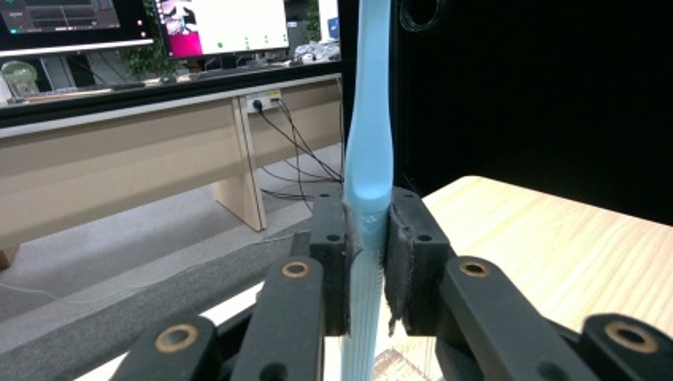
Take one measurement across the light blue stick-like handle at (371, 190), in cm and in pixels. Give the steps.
Physical size ≈ 1.2 cm
Edge pixels: (344, 190), (390, 190)
Size in pixels = 390 - 344 = 46 px
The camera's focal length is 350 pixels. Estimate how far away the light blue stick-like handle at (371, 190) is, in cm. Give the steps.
Distance from the camera = focal length * physical size / size in pixels = 350 * 1.2 / 46 = 9.1 cm
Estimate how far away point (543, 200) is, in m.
0.503
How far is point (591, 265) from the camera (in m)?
0.368
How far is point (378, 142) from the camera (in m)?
0.085
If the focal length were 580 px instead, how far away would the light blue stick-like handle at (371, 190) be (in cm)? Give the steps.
Distance from the camera = focal length * physical size / size in pixels = 580 * 1.2 / 46 = 15.1 cm
